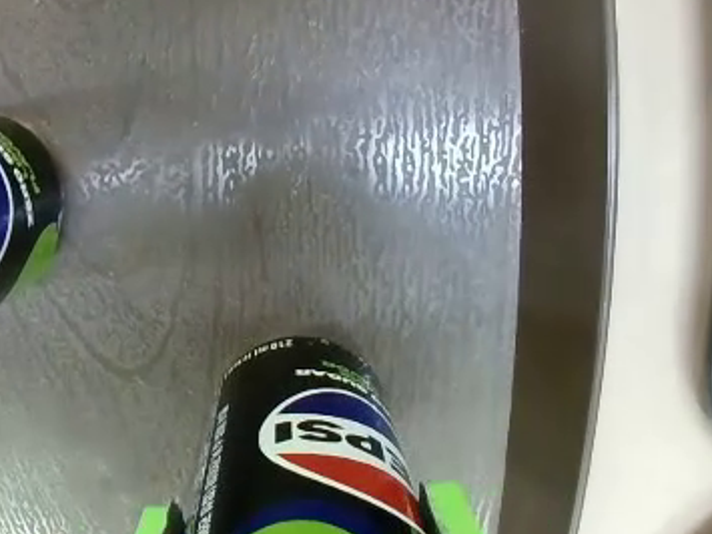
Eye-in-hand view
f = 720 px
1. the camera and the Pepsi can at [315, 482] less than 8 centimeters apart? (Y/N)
N.
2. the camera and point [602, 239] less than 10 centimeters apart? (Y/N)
N.
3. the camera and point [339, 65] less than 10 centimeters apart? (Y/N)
N.
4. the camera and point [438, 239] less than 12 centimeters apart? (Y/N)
N.
